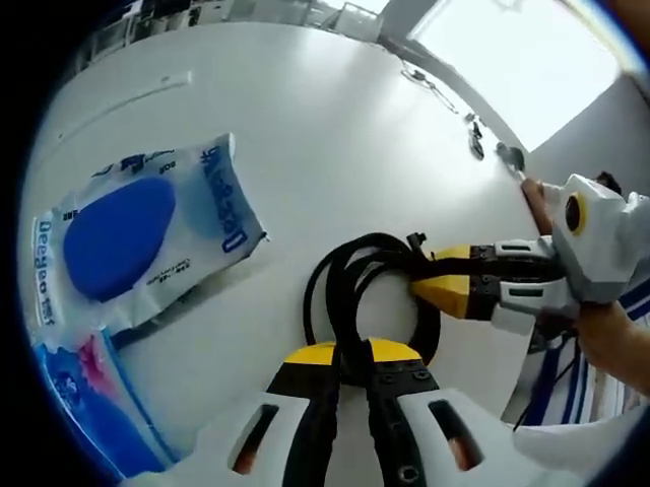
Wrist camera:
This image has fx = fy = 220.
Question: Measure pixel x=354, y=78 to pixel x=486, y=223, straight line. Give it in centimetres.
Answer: 36.1 centimetres

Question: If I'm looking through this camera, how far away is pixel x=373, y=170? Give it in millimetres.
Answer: 209 millimetres

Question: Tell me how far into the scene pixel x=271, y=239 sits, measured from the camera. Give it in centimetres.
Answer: 13.4 centimetres

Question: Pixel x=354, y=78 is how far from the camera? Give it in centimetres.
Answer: 32.1 centimetres

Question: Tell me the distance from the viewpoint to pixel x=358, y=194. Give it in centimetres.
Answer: 18.5 centimetres

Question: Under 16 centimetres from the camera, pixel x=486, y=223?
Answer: no

